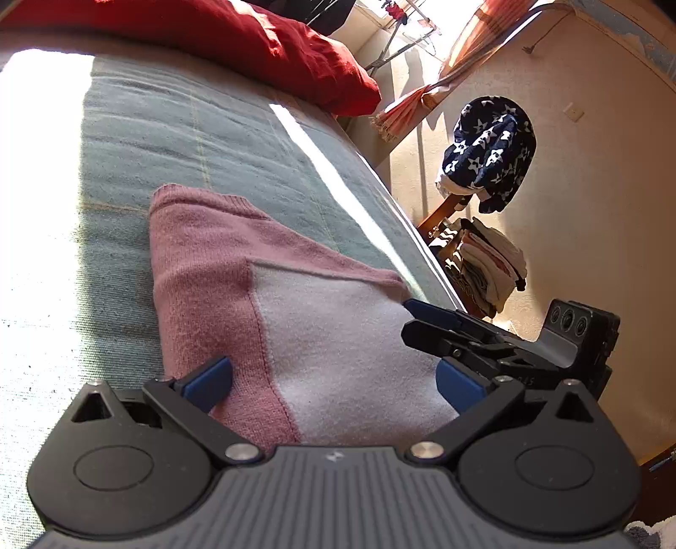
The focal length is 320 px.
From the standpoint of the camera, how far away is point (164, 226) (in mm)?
179

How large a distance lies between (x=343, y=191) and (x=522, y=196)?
119.1 centimetres

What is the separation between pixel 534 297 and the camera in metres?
1.215

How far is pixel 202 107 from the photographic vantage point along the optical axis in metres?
0.362

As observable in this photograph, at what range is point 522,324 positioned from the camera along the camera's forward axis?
1.250 m

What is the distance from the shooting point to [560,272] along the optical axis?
1.126 meters

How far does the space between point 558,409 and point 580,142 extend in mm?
1598

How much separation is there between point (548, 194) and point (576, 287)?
0.442m

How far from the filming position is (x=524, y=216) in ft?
4.097

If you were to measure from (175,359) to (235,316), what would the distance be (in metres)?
0.040

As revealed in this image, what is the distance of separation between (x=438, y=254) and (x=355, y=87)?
21.91 inches

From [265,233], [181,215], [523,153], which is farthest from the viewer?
[523,153]

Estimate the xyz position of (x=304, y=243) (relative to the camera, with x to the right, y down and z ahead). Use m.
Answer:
(-0.025, -0.035, 0.262)

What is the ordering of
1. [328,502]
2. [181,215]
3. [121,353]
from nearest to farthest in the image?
[328,502]
[121,353]
[181,215]

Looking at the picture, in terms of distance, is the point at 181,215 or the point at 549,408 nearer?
the point at 549,408

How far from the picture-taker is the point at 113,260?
168 mm

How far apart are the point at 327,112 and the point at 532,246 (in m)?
1.066

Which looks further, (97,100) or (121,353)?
(97,100)

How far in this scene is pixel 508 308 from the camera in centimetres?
130.7

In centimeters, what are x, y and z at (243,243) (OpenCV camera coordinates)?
(-6.0, -2.7, 20.0)

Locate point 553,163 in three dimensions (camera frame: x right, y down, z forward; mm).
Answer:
(1020, -564, 1127)

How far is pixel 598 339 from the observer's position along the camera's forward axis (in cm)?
18.1

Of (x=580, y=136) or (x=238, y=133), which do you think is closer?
(x=238, y=133)
